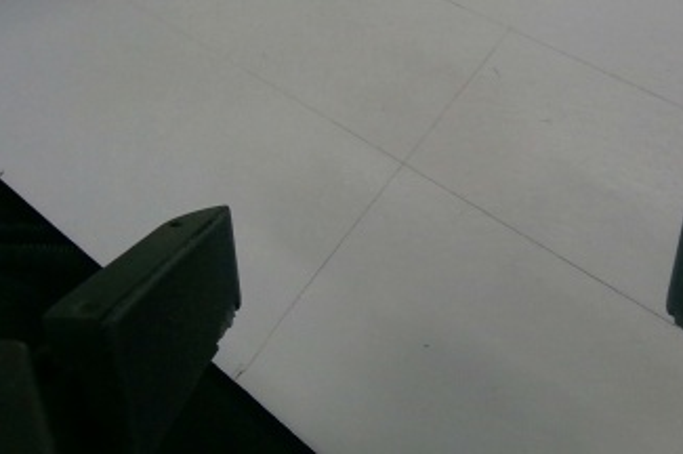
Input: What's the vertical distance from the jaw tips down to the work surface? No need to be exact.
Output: Roughly 7 centimetres
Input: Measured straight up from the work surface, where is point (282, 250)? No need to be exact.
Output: Roughly 0 centimetres
